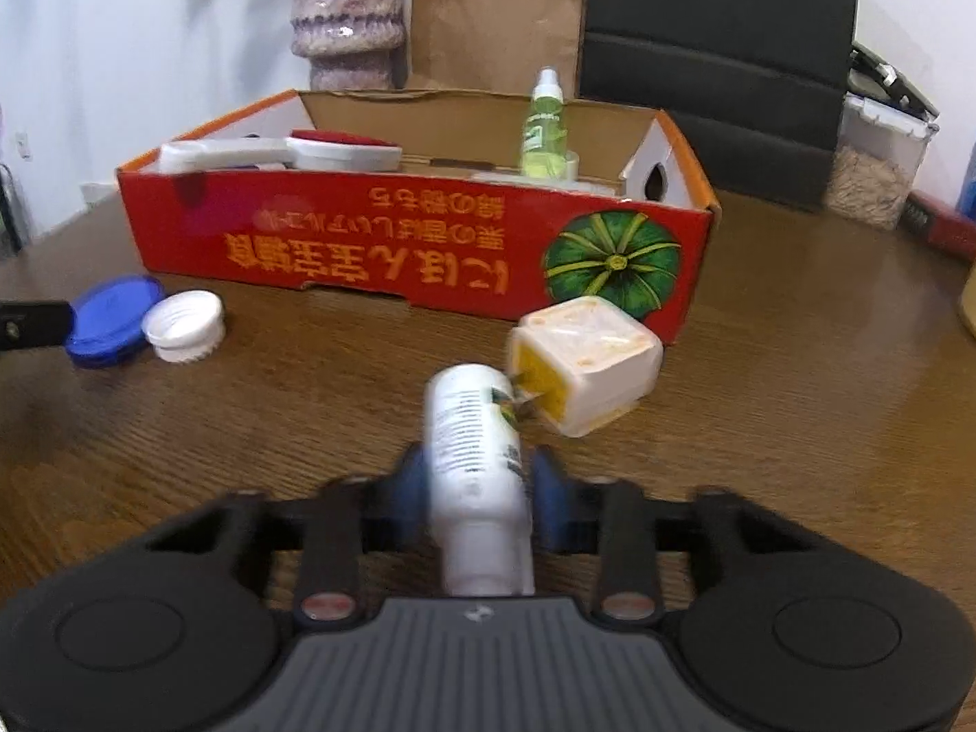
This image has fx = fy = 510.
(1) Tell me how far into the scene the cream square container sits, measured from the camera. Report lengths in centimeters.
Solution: approx. 17.2 centimetres
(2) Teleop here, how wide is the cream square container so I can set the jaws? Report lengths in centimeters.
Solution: approx. 5.1 centimetres
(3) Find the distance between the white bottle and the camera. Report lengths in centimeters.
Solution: approx. 12.9 centimetres
